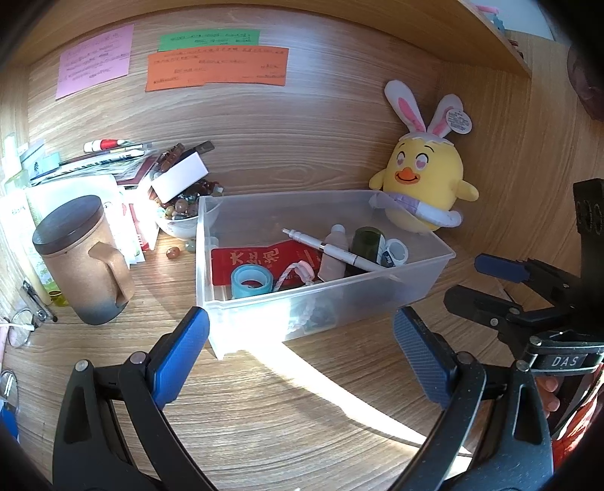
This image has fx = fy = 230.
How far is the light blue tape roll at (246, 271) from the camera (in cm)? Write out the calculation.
True size ≈ 3.9 cm
Edges: (231, 283), (272, 276)
Size in pixels = √((272 - 231)² + (283 - 276)²) = 42 px
Distance = focal length · true size / size in pixels = 230 · 3.9 / 42 = 21.4 cm
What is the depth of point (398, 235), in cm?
30.4
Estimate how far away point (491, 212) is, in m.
0.30
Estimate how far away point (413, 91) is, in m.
0.34
